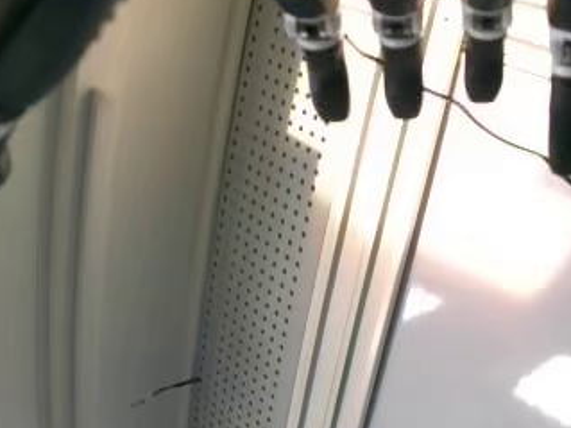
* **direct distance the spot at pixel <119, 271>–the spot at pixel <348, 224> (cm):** 34.2
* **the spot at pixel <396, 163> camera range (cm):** 73.7
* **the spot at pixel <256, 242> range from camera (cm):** 94.2
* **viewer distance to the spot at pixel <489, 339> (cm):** 69.1
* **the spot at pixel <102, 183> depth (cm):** 86.7
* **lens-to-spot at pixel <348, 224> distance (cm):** 80.7
